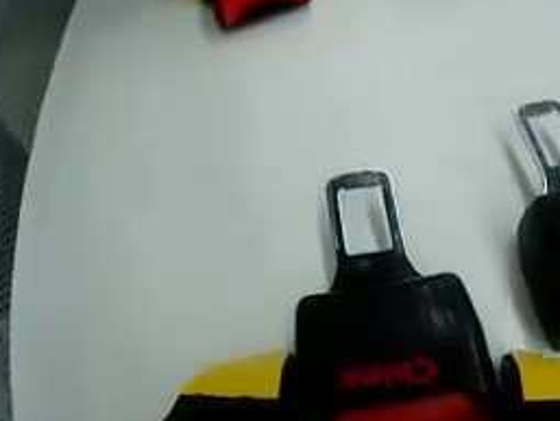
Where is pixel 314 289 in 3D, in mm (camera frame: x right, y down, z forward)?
(11, 26, 152)

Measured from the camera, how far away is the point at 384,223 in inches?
6.03

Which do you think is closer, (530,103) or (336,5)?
(530,103)

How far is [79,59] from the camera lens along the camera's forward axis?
9.87 inches

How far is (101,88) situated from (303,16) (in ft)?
0.378

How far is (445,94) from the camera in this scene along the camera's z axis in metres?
0.182

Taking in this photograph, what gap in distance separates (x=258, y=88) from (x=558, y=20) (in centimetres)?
16.0

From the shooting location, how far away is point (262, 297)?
15.4 centimetres

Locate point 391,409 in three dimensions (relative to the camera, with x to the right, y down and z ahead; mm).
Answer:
(25, 50, 105)

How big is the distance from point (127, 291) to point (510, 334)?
13.4cm

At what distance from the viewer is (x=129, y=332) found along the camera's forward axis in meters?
0.157

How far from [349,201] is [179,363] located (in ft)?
0.267

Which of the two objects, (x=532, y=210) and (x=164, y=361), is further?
(x=164, y=361)

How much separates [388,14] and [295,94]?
0.071m

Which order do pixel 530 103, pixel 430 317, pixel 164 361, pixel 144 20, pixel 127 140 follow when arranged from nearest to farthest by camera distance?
pixel 430 317 < pixel 164 361 < pixel 530 103 < pixel 127 140 < pixel 144 20

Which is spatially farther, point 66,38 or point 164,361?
point 66,38

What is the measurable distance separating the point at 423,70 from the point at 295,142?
0.222 ft

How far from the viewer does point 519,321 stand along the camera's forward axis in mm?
129

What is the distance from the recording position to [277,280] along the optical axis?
15.6 cm

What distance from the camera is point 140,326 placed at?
158mm

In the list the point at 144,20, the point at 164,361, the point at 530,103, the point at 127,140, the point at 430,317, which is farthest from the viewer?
the point at 144,20

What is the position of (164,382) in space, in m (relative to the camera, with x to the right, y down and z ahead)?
(-0.041, 0.057, 0.145)

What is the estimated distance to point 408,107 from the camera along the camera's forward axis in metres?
0.182
